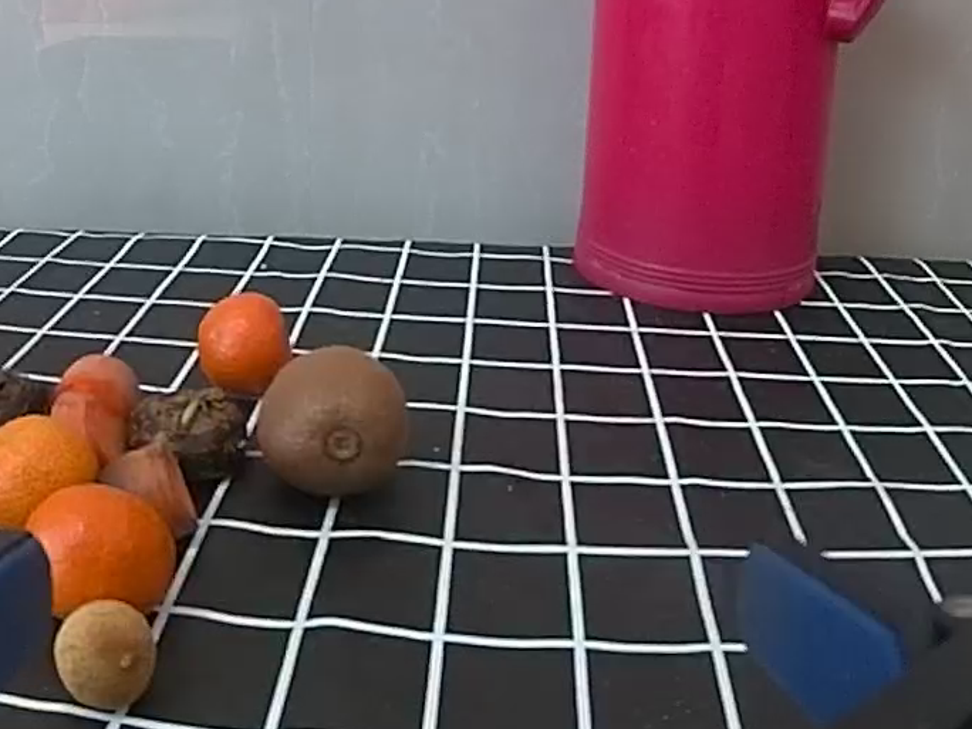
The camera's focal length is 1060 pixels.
**If you pull the tall red thermos jug toward the centre of the photo, on which side of it are you, right or left?**
left

**To wedge a folded napkin into the gap between the brown kiwi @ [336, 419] and the tall red thermos jug, which side of the tall red thermos jug should it go against, from the camera's view: left or right?**
left

**If the image is revealed gradually from the bottom up, which of the tall red thermos jug or the brown kiwi appears first?**
the brown kiwi

